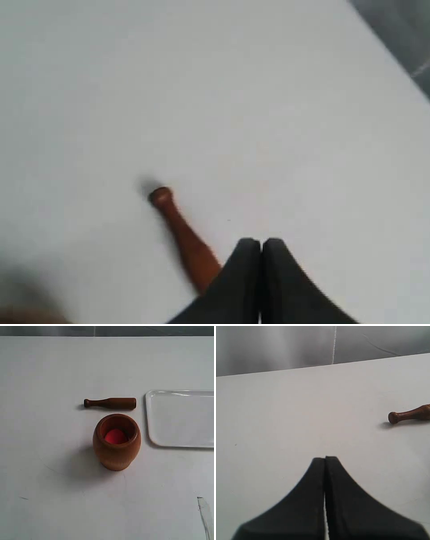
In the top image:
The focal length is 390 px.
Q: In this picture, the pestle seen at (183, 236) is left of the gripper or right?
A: In the photo, the pestle seen at (183, 236) is found to the left of the gripper.
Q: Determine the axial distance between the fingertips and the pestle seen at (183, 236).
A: Projected onto the approach axis, the distance from the fingertips to the pestle seen at (183, 236) comes to 9.4 inches.
